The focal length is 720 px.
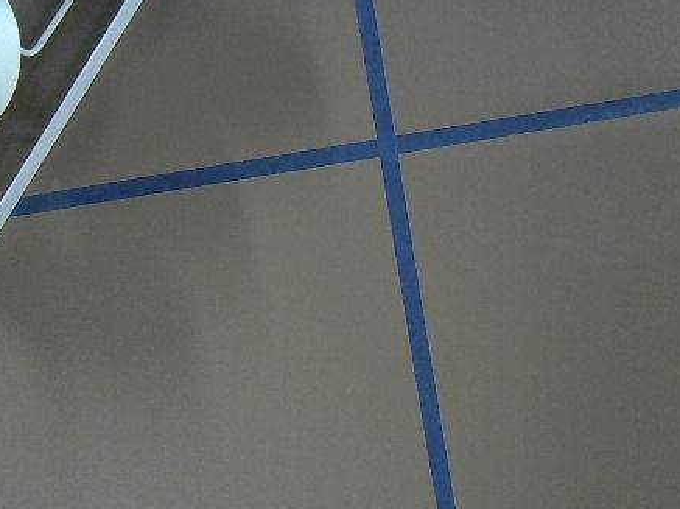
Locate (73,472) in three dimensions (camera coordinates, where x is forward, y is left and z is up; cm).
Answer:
(40.2, 14.6, -12.0)

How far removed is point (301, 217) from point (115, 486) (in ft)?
0.59

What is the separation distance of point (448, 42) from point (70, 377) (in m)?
0.28

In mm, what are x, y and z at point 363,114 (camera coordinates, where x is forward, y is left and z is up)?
(398, -13, 77)

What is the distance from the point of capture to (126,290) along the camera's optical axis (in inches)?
15.85

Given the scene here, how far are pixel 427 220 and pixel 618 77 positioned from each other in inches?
5.13

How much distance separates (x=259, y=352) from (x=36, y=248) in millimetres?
135

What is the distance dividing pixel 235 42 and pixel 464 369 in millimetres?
219

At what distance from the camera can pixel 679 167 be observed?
0.39 meters

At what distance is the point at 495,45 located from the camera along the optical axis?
1.294ft

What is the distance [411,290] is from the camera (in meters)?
0.40

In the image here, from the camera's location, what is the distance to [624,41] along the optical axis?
39.1cm

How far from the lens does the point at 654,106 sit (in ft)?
1.28

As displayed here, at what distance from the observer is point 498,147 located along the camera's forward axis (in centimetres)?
39.4

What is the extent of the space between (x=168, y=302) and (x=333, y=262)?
93mm

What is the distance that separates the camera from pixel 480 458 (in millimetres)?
392

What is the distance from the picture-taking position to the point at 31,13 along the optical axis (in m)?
0.40

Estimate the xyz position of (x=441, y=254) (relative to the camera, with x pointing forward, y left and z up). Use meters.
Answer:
(0.395, -0.055, 0.000)
